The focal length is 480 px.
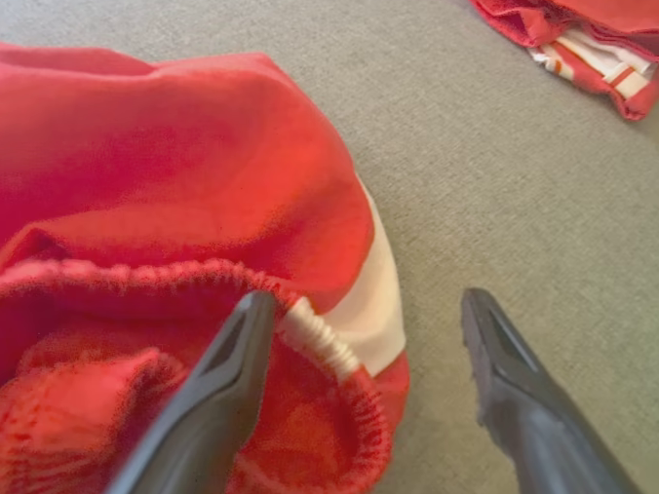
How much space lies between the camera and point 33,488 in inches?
2.92

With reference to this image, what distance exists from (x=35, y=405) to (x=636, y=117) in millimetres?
282

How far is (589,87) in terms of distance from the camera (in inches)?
9.76

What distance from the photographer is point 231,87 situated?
0.13m

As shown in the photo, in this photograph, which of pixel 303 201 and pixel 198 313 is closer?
pixel 198 313

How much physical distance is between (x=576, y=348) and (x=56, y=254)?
161 millimetres

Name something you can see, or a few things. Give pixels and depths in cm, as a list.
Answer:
- gathered elastic waistband (132, 275): 9.7 cm

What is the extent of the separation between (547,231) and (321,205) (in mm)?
107

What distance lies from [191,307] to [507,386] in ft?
0.22

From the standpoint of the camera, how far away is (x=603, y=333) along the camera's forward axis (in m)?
0.17

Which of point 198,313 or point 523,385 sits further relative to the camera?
point 198,313

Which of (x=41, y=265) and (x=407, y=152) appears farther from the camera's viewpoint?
(x=407, y=152)

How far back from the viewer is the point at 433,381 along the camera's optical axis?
0.14 m

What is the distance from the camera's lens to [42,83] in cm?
10.5

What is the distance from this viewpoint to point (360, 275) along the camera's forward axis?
0.14 metres

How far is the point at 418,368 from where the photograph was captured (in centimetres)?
14.5

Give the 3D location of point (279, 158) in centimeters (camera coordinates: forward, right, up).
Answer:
(13.2, -1.3, 2.4)

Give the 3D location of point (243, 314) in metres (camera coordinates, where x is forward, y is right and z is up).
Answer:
(0.095, -0.017, -0.013)
